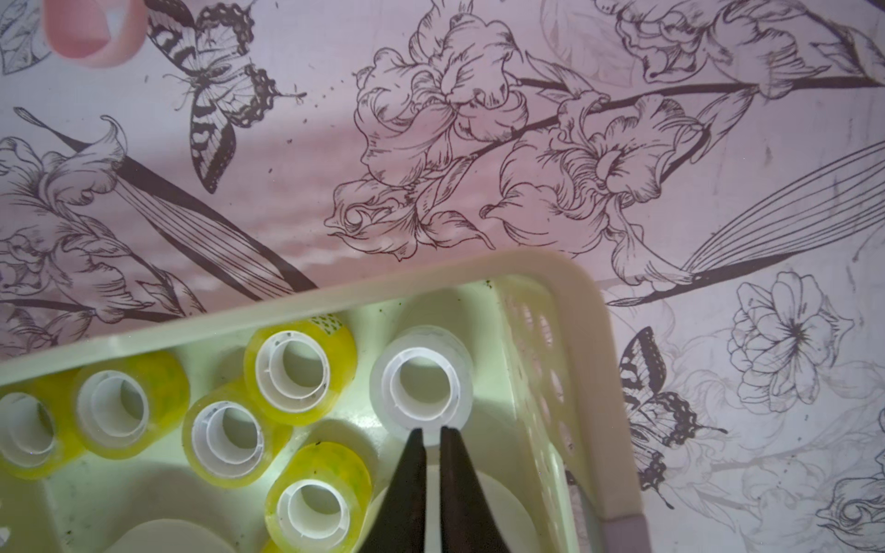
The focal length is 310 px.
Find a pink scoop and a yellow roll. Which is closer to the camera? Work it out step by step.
Pink scoop: pixel (81, 41), depth ≈ 12.5 cm
Yellow roll: pixel (293, 404), depth ≈ 15.0 cm
Comparison: 12.5 < 15.0
Closer to the camera: pink scoop
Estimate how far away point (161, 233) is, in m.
0.164
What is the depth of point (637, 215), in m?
0.149
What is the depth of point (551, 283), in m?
0.073
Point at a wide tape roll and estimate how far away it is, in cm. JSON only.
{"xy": [145, 375], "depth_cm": 15.3}
